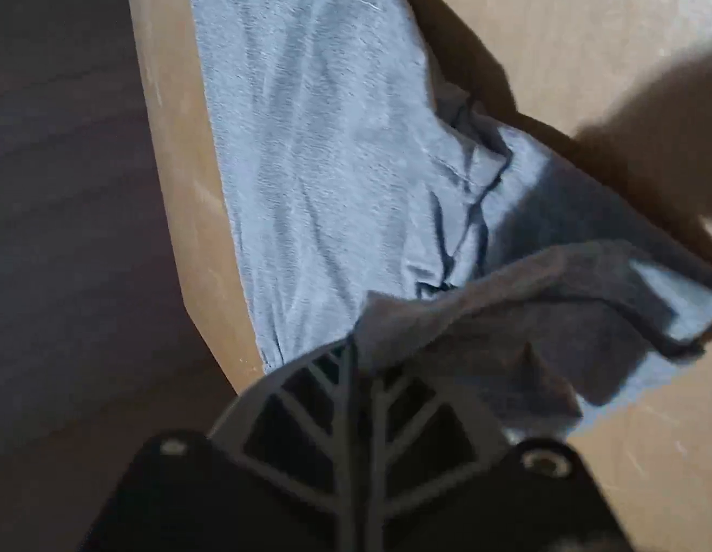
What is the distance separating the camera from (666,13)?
10.4cm

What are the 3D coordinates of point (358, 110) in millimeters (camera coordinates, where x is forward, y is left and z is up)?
(204, -1, 65)

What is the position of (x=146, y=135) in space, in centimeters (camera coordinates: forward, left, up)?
(121.1, 50.4, 32.6)

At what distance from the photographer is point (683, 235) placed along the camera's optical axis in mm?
127

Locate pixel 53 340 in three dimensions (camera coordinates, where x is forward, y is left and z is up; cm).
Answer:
(161.5, 94.4, -21.6)

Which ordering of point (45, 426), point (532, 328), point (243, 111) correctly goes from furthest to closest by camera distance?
point (45, 426)
point (243, 111)
point (532, 328)

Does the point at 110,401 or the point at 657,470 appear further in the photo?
the point at 110,401

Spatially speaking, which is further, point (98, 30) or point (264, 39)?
point (98, 30)

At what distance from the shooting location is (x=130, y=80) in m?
1.065

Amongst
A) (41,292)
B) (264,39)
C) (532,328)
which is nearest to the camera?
(532,328)

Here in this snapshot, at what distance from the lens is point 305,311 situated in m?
0.373

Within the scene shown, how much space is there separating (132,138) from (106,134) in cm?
6.7

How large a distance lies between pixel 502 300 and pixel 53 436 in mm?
2306

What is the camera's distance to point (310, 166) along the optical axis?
0.262 metres

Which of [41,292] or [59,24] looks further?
[41,292]

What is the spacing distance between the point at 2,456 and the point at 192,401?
0.744 meters

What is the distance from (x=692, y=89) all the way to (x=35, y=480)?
2284mm

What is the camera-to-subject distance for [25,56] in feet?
2.889

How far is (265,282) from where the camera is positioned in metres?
0.413

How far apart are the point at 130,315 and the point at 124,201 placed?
555 millimetres

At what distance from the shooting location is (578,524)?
65 mm

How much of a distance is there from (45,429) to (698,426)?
7.630ft

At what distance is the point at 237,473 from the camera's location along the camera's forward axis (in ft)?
0.252
